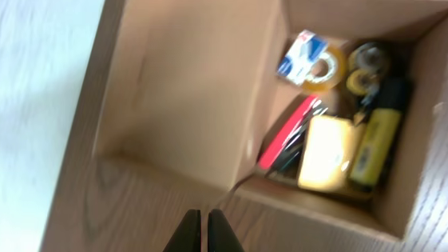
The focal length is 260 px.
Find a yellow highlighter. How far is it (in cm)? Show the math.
Location: (396, 86)
Endpoints: (360, 189), (400, 78)
Span in pixels = sqrt((400 - 360)**2 + (189 - 78)**2) = 118 px
Real span ~ 11.4 cm
Distance = focal length * real span / span in pixels = 260 * 11.4 / 118 = 25.1 cm
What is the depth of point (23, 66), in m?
0.36
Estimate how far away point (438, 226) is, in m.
0.26
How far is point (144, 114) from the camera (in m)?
0.28
